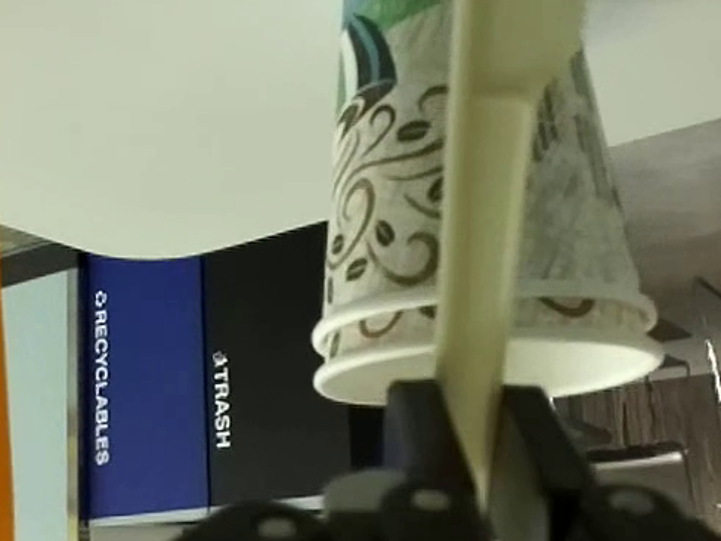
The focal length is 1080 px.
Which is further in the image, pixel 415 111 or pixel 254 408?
pixel 254 408

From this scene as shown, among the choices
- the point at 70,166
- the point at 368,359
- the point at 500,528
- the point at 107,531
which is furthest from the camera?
the point at 107,531

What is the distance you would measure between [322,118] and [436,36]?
0.148 meters

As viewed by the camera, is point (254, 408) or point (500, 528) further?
point (254, 408)

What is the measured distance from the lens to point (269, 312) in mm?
2423

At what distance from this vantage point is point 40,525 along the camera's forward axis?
8.711 ft

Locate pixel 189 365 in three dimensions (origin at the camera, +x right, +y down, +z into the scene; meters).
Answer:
(-0.405, 0.226, 2.527)

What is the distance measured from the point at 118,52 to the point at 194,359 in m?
2.195

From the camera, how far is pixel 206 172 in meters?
0.467

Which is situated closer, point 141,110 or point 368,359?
point 368,359

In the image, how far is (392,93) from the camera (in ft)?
0.914

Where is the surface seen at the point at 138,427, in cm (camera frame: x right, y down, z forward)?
(-54.1, 38.2, 257.5)

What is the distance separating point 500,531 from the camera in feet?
0.514

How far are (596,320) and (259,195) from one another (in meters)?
0.266

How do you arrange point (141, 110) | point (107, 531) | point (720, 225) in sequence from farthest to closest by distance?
point (720, 225)
point (107, 531)
point (141, 110)

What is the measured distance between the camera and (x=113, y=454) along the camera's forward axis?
8.535 feet

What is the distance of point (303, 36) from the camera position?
362mm

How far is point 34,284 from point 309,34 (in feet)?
8.705

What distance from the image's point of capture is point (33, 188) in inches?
18.62

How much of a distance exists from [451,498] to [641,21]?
281mm

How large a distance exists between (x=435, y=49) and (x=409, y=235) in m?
0.050

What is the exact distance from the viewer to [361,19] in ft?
0.974

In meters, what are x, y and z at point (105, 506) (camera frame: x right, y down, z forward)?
(-0.627, 0.579, 2.587)
